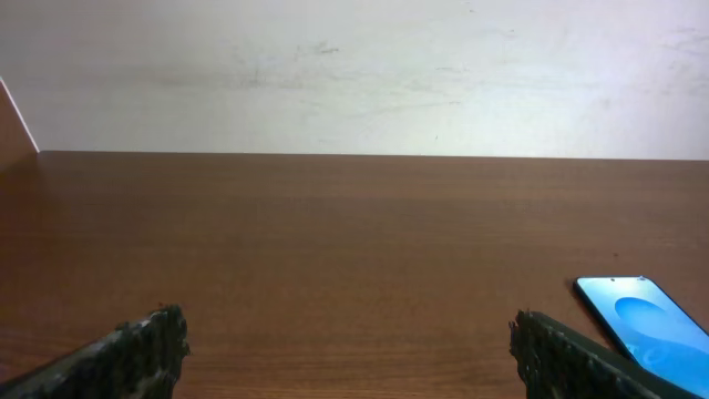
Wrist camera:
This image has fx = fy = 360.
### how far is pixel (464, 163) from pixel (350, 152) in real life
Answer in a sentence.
Going straight from pixel (350, 152) to pixel (464, 163) covers 19.5 centimetres.

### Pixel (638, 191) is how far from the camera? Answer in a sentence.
The distance between the camera and pixel (638, 191) comes out to 52.7 centimetres.

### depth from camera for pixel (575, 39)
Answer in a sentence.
Along the camera's viewing axis, pixel (575, 39) is 53.2 centimetres out.

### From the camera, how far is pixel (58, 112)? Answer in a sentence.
The estimated depth of pixel (58, 112) from the camera is 60.2 centimetres.

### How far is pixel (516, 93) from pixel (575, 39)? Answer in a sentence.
The 3D distance between pixel (516, 93) and pixel (575, 39) comes to 10.7 centimetres.

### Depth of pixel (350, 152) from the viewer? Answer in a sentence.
The estimated depth of pixel (350, 152) from the camera is 63.0 centimetres.

